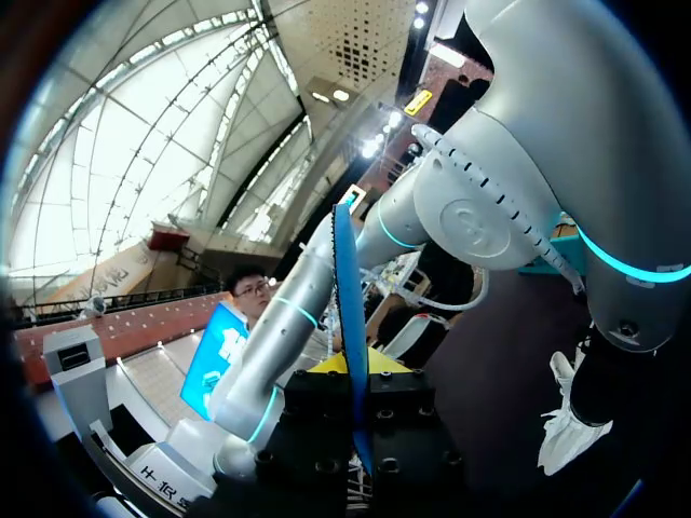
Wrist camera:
**Question:** How far into the scene is pixel (423, 110), counting from the camera?
**Answer:** Approx. 17.1 feet

**Question:** How far into the scene is pixel (485, 362), counting from the camera?
**Answer:** Approx. 1.8 feet

**Question:** How far into the scene is pixel (505, 413), counting from the camera?
**Answer:** Approx. 1.2 feet

**Question:** How far into the scene is pixel (365, 72), counting from the camera?
**Answer:** Approx. 15.2 feet

**Question:** How far into the scene is pixel (265, 186), counting from the camera?
**Answer:** Approx. 19.3 feet

**Question:** How far into the scene is pixel (319, 80), counting from the camera?
**Answer:** Approx. 15.9 feet

**Question:** How far away does pixel (371, 107) sit from the point where this was shot?
**Answer:** Approx. 18.0 feet

**Question:** Tell me how far it is between pixel (485, 362) and pixel (505, 413).
**Answer:** Approx. 0.7 feet

